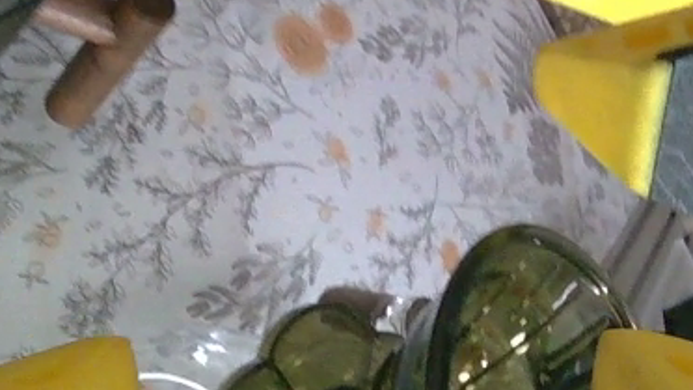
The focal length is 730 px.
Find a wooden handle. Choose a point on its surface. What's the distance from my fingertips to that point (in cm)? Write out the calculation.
Where the fingertips would meet: at (366, 366), depth: about 9.4 cm
Wooden handle: at (146, 6), depth: about 23.8 cm
Ahead = object depth - fingertip depth = 23.8 - 9.4 = 14.4 cm
Right of the fingertips: about -7.0 cm
Down from the fingertips: about -6.5 cm
Total distance = sqrt(ahead^2 + right^2 + down^2) = sqrt(14.4^2 + (-7.0)^2 + (-6.5)^2) = 17.3 cm
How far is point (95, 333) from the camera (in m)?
0.281
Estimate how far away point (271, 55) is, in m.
0.410
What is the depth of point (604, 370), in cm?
8.9
